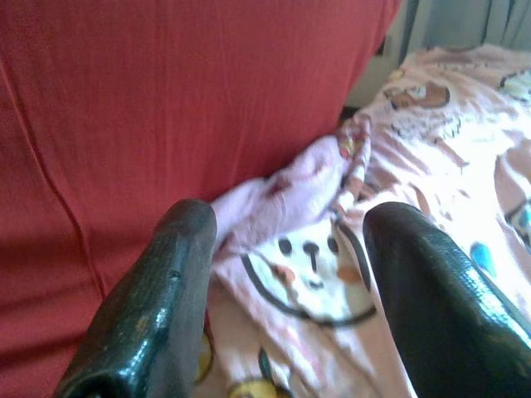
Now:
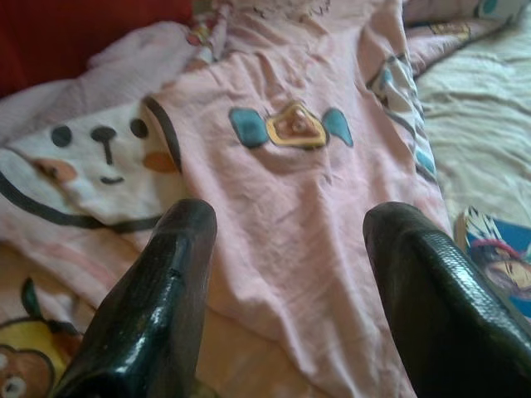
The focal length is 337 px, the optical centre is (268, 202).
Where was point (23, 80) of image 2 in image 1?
[235, 185]
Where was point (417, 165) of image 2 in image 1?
out of view
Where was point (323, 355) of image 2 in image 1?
out of view
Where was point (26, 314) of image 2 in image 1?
[260, 374]
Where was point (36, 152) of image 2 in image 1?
[273, 258]
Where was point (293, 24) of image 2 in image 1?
[427, 144]
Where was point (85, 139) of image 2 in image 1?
[300, 251]
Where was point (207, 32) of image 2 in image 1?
[354, 146]
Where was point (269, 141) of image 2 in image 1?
hidden
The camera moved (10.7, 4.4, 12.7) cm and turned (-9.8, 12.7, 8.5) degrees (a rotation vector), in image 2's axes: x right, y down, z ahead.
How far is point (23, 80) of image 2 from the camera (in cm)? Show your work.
Match in image 1: (235, 185)
Lens distortion: small
Without the rotation = (235, 185) rotated by (9.8, -12.7, -8.5) degrees = (148, 135)
Shift in x = 148 − 23 = 125 px
Pixels from centre = 148 − 268 = -120 px
Depth = (focal length × move right − pixels from centre × move ahead) / shift = (337 × 10.7 − (-120) × 12.7) / 125 = (3605.9 − (-1524)) / 125 = 5129.9 / 125 = 41.0 cm
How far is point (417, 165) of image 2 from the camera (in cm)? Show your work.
Match in image 1: out of view, so can't triangulate
Depth by eye ≈ 36.8 cm
